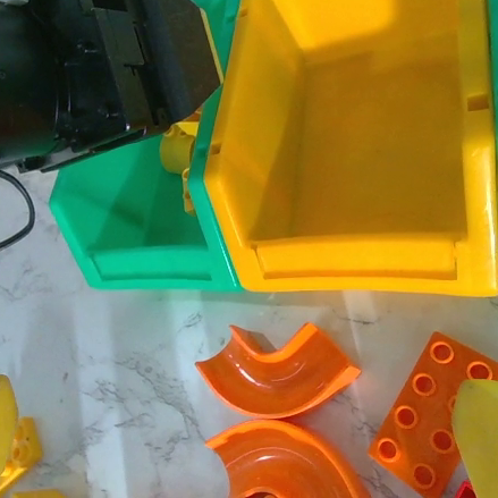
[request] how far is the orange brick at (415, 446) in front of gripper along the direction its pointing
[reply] 6.3cm.
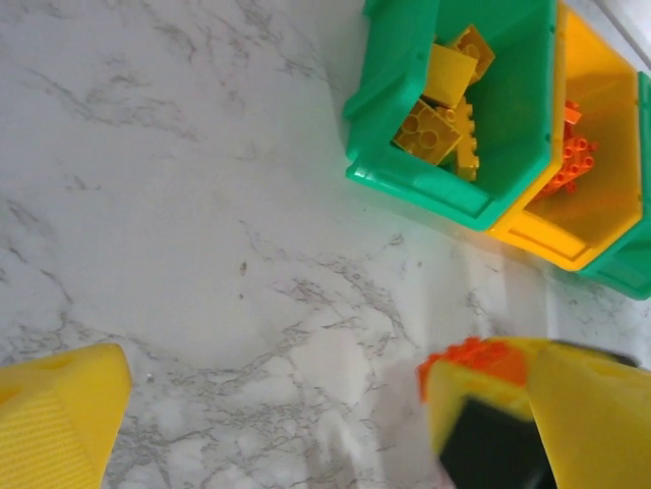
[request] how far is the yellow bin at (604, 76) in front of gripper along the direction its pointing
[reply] 31.0cm.
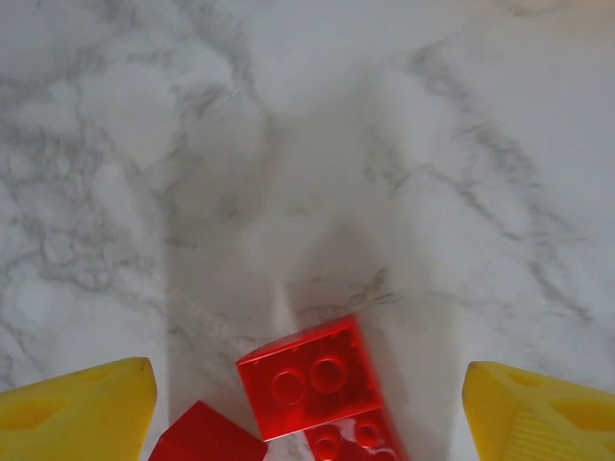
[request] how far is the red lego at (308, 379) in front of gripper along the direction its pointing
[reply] 3.5cm.
